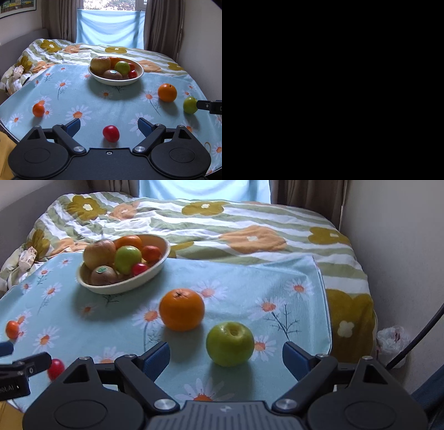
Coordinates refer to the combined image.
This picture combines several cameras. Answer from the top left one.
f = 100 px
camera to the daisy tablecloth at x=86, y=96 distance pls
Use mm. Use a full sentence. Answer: The daisy tablecloth at x=86, y=96 appears at a camera distance of 290 mm.
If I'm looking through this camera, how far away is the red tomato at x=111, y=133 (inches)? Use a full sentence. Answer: The red tomato at x=111, y=133 lies at roughly 7.2 in from the camera.
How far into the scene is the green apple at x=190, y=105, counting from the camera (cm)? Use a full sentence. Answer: The camera is separated from the green apple at x=190, y=105 by 22.2 cm.
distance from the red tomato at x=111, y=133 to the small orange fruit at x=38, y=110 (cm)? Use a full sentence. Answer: The segment joining the red tomato at x=111, y=133 and the small orange fruit at x=38, y=110 has a length of 18.6 cm.
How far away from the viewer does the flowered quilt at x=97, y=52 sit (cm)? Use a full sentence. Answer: The z-distance from the camera to the flowered quilt at x=97, y=52 is 108.9 cm.
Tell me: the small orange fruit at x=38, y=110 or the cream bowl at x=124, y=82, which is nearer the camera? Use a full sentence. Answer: In the depth comparison of the small orange fruit at x=38, y=110 and the cream bowl at x=124, y=82, the closer one is the small orange fruit.
